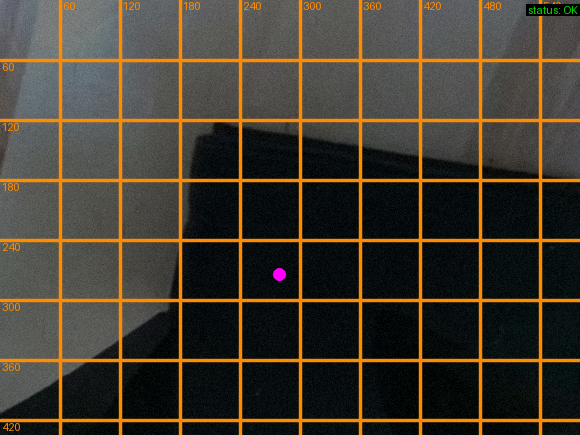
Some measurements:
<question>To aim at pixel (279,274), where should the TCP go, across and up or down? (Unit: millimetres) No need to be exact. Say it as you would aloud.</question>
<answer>zero millimetres to the left and nine millimetres up</answer>
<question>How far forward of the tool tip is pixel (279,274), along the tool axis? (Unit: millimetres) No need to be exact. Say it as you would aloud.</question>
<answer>eleven millimetres</answer>
